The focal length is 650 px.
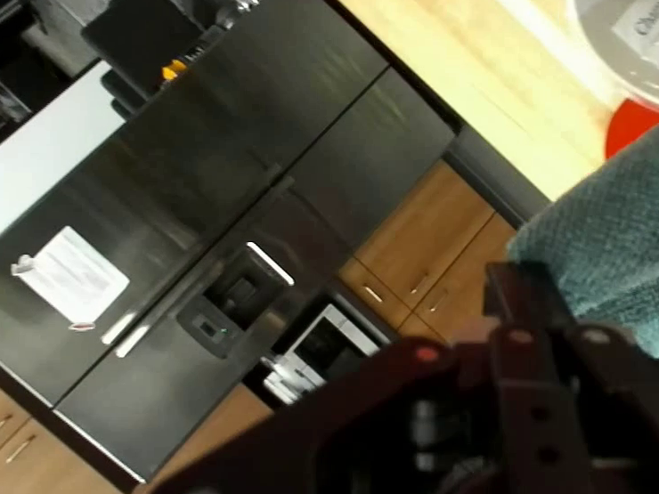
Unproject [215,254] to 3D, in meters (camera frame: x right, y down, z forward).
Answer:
(-0.426, 0.026, 2.535)

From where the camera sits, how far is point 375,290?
2662mm

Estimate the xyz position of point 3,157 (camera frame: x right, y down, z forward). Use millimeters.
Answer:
(-2252, -623, 4829)

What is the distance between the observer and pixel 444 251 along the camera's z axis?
2757 millimetres

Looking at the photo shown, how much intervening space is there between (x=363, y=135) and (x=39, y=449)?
176.3 centimetres

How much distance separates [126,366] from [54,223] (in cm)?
57.8

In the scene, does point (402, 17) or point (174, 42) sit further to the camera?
point (174, 42)

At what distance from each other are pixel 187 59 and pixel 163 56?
0.389 feet

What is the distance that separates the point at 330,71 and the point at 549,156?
92.00 inches

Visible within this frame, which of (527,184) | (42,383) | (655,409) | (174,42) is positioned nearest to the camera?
(655,409)

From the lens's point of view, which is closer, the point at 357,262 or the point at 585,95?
the point at 585,95

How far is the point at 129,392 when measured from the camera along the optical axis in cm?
242.9

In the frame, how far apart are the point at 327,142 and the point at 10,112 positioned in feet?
11.580

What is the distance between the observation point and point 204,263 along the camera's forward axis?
8.258ft

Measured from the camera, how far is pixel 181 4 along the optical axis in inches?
146.64

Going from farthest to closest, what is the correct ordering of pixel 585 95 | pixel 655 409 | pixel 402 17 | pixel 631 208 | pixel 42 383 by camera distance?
pixel 42 383, pixel 402 17, pixel 585 95, pixel 631 208, pixel 655 409

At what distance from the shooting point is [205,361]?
2.476m

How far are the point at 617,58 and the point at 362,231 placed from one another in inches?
94.03

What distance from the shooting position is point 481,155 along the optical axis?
2797 mm

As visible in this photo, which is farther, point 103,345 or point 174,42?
point 174,42

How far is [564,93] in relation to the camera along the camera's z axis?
52.2cm

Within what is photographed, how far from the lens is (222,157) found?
2.649m

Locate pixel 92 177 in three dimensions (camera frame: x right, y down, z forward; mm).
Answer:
(-876, -260, 2549)
